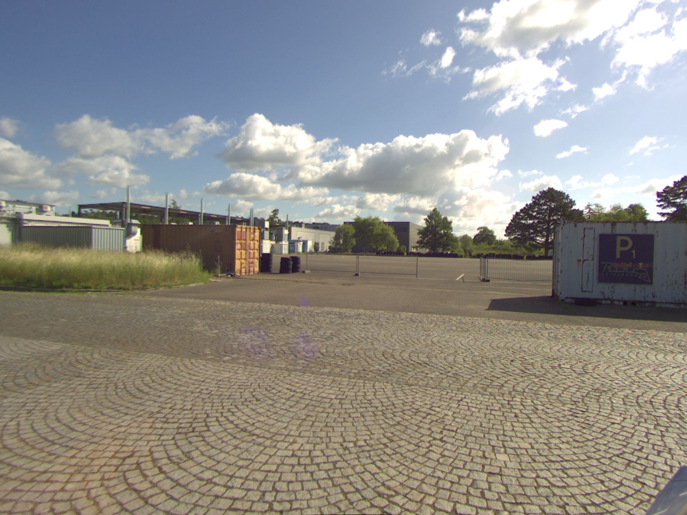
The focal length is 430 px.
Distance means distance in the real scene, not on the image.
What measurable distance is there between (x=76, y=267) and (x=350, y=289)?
10091 millimetres

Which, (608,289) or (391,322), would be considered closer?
(391,322)

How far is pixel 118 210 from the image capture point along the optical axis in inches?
2507

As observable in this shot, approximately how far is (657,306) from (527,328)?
631 centimetres

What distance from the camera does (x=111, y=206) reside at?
65.7 m

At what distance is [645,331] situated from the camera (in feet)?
28.6

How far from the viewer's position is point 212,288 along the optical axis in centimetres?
1579

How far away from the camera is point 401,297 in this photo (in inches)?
544

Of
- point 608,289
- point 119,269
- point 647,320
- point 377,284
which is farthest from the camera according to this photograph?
point 377,284

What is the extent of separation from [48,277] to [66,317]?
8.72 metres

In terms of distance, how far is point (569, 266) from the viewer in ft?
44.5

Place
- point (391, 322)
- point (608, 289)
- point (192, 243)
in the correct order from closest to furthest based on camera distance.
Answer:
1. point (391, 322)
2. point (608, 289)
3. point (192, 243)

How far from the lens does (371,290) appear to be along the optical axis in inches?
606

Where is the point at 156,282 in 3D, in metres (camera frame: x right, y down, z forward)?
(-7.06, 0.91, 16.29)

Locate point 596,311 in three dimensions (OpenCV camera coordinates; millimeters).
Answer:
(6851, 1400, 11379)

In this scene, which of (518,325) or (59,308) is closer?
(518,325)

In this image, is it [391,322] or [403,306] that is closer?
[391,322]

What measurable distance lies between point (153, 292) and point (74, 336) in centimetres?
783

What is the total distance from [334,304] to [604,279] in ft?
27.9

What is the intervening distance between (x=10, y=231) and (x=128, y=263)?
35459 mm

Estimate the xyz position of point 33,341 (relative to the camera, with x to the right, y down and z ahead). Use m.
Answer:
(-4.67, 1.23, 6.57)

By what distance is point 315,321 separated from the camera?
8905mm

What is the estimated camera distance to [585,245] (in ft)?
43.9
